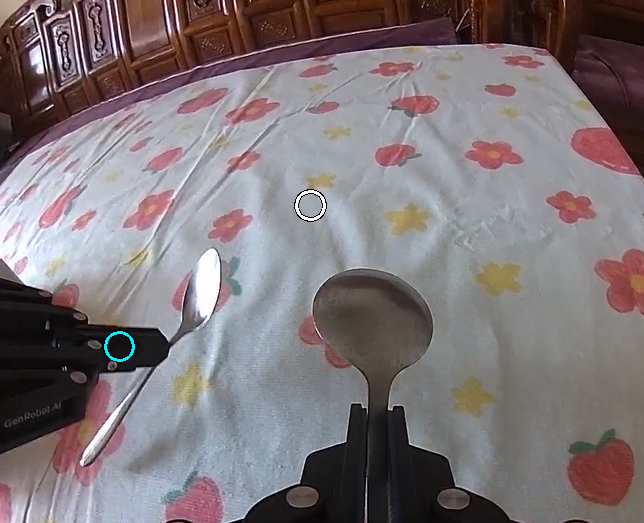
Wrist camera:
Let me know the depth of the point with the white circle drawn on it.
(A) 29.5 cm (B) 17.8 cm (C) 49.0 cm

(A)

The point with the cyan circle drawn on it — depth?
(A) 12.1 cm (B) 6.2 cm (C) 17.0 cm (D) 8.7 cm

(C)

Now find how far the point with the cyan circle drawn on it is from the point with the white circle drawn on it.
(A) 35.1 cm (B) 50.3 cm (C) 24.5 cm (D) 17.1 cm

(D)

